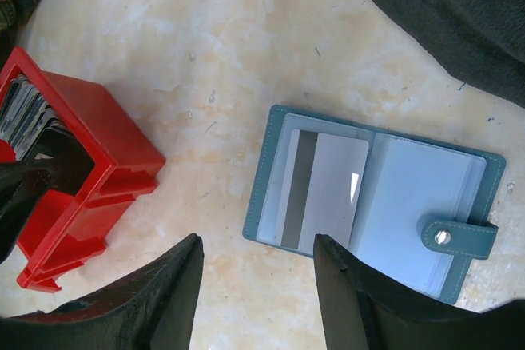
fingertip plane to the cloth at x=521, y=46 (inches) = 2.5
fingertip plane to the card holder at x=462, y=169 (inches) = 2.7
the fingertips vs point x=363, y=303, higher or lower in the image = higher
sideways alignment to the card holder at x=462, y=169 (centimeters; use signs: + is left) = -12.6
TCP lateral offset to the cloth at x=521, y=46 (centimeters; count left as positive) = -11.5
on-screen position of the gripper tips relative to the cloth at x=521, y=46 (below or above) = below
